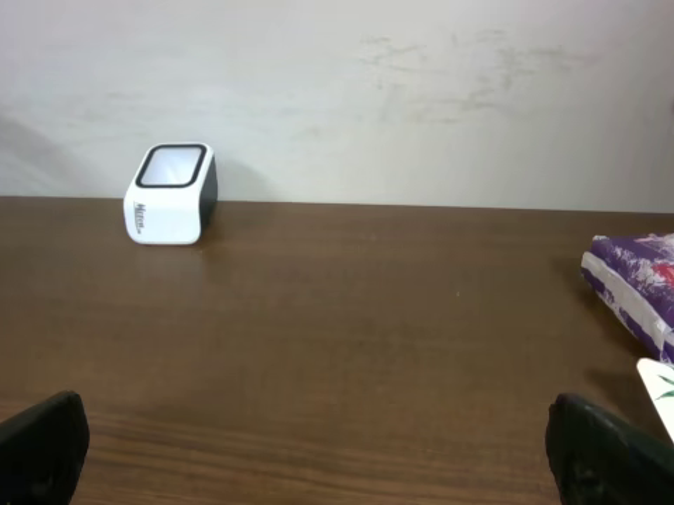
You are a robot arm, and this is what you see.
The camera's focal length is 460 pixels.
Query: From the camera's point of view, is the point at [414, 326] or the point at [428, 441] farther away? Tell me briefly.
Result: The point at [414, 326] is further away.
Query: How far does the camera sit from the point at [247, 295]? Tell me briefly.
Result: It's 43.9 cm away.
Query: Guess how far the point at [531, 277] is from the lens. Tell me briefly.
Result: It's about 46.9 cm away.
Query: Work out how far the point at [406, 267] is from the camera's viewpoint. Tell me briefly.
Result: 48.5 cm from the camera.
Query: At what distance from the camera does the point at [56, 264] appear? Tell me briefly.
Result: Somewhere near 49.0 cm.
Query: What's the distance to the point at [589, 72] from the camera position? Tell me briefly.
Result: Its depth is about 52.9 cm.
